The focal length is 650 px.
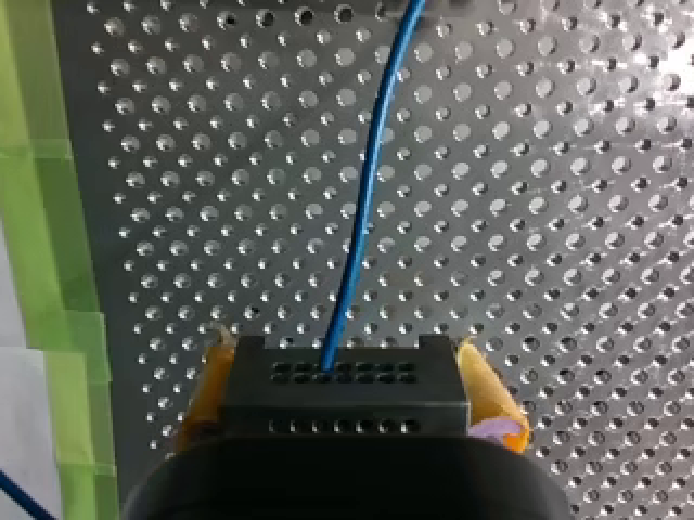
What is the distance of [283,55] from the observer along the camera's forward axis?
34.0 cm

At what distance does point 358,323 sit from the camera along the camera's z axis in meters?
0.378

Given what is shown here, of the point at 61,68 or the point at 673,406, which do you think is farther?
the point at 673,406

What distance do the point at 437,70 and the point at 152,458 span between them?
0.293 m

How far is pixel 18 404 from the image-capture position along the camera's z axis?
0.417 m

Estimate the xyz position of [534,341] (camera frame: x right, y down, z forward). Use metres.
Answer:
(0.107, 0.047, 0.376)

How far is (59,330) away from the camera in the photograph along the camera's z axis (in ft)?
1.300

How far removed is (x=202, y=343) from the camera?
15.37 inches

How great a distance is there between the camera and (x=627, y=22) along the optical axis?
32.3 cm

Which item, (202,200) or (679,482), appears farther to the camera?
(679,482)

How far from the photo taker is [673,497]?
393 mm

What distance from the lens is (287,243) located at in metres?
0.370

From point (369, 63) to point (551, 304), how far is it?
16.4 cm

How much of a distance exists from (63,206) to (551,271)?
10.92 inches

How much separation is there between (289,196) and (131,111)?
9.7 centimetres

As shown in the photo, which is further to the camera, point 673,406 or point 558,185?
point 673,406

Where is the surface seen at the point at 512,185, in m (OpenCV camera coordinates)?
(0.088, -0.039, 0.349)

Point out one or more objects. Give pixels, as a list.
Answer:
- black connector block (345,397)
- blue cable (365,204)
